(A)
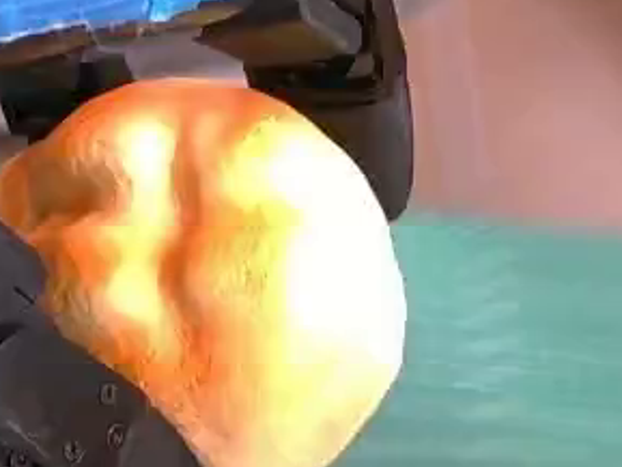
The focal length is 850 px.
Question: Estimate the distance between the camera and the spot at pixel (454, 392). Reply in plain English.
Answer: That's 12.3 inches.

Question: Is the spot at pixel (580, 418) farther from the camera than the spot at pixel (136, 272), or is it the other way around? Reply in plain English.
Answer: Probably the spot at pixel (580, 418).

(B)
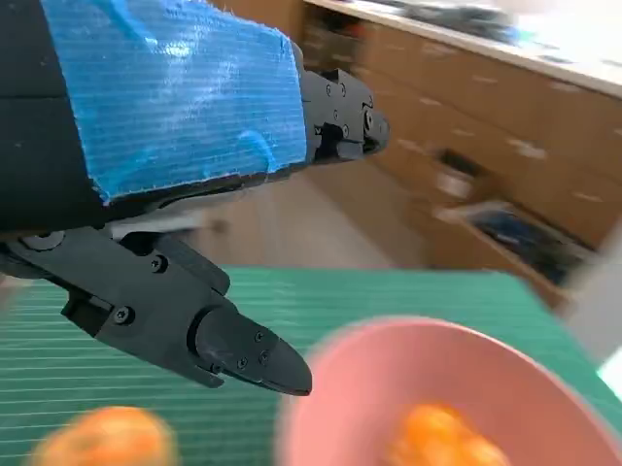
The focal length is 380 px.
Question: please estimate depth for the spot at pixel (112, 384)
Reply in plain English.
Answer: It's roughly 11.7 inches from the lens.

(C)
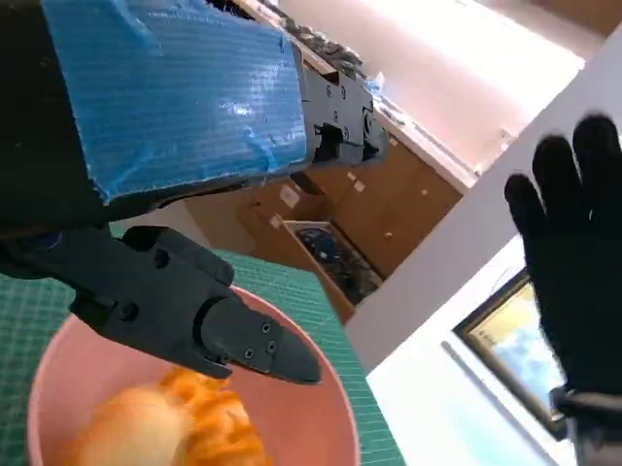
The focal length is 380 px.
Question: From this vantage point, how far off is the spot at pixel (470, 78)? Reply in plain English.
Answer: Close to 68.4 inches.

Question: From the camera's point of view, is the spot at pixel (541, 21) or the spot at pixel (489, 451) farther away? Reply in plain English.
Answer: The spot at pixel (541, 21) is further.

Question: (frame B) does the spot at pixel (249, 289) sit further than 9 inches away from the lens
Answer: yes

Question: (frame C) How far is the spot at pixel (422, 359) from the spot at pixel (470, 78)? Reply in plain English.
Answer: Best guess: 52.5 inches.

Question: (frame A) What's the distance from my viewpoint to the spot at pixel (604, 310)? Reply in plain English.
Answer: Estimated at 13.7 inches.

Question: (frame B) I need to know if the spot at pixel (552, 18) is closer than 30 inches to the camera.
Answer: no

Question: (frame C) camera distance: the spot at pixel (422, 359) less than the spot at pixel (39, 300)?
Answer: no

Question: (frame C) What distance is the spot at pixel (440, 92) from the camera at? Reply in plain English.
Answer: Around 71.7 inches.

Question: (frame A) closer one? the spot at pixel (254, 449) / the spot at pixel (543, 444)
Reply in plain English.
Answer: I'd say the spot at pixel (254, 449).

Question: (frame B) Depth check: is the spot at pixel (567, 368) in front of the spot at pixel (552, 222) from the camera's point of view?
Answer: yes

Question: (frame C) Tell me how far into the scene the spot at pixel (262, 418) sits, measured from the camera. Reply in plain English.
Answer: It's roughly 12.0 inches from the lens.

